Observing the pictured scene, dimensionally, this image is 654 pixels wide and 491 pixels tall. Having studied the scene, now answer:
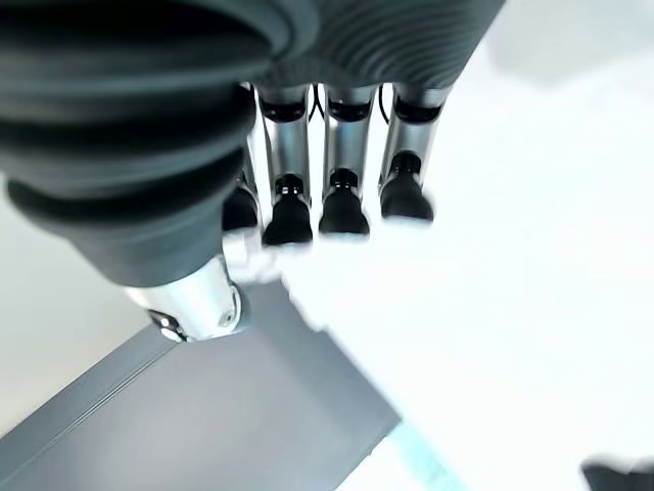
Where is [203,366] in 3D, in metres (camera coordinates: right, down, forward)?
(-0.388, 0.368, 1.043)

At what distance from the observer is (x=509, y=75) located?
8.48 inches

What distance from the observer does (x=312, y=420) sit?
105.0cm

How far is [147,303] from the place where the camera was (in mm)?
109

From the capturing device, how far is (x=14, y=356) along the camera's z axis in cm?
88.1

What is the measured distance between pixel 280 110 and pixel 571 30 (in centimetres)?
19.1

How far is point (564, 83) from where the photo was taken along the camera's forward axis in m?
0.197

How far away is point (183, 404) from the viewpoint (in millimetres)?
1015

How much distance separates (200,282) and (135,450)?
1.188m

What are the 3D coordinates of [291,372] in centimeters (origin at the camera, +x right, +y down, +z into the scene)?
(-9.4, 40.0, 107.2)

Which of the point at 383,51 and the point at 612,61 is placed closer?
the point at 383,51

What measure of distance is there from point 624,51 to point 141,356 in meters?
1.230

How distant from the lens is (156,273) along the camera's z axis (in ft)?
0.276

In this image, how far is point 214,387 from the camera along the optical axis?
1035mm

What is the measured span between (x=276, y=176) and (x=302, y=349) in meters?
1.018

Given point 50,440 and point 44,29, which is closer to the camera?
point 44,29

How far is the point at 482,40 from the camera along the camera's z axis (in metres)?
0.213

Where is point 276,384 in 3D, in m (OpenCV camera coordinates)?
(-0.145, 0.434, 1.059)

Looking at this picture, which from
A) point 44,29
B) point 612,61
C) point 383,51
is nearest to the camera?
point 44,29

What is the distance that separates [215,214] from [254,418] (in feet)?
3.670

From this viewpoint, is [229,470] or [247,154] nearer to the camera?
[247,154]

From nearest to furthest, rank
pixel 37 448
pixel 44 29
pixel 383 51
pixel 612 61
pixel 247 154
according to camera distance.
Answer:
pixel 44 29 < pixel 383 51 < pixel 247 154 < pixel 612 61 < pixel 37 448

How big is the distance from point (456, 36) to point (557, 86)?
198 millimetres
